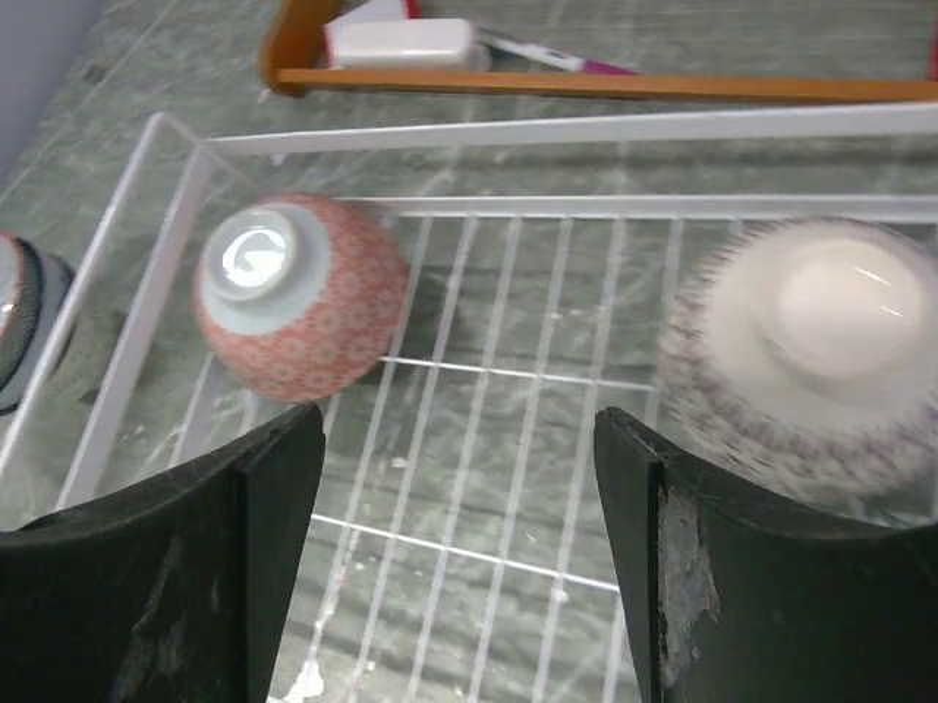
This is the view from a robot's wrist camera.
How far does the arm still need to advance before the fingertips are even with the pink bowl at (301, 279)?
111 millimeters.
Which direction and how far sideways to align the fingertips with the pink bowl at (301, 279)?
80 millimeters to the left.
